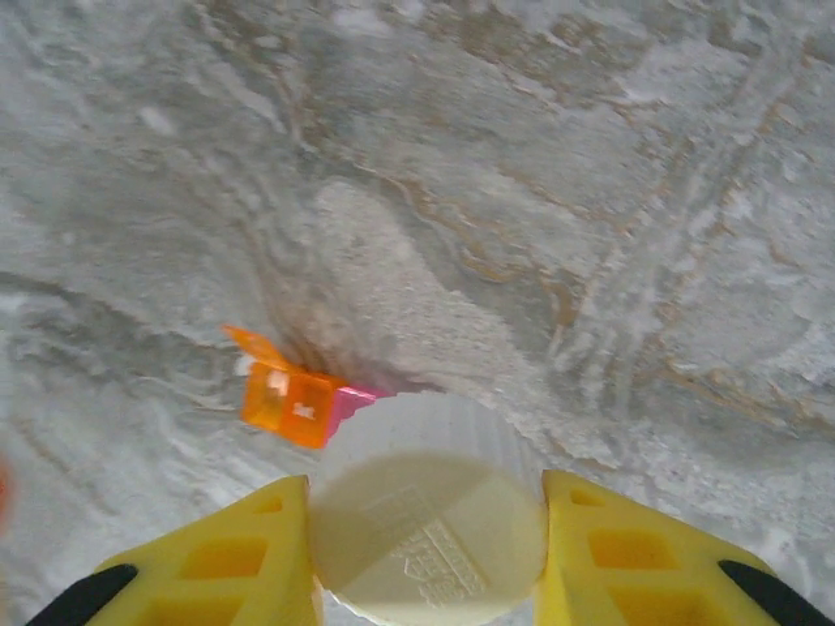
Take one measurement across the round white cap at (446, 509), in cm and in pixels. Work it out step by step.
True span ≈ 3.7 cm
Endpoints: (309, 509), (543, 509)
Apparent span = 543 - 309 = 234 px
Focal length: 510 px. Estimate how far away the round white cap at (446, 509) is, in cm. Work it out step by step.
Distance from the camera = focal length × true span / apparent span = 510 × 3.7 / 234 = 8.1 cm
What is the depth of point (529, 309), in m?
0.272
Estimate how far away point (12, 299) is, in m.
0.394
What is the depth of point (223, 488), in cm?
33.8
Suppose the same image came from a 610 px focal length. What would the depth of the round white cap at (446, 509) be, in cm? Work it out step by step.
Distance from the camera = focal length × true span / apparent span = 610 × 3.7 / 234 = 9.6 cm
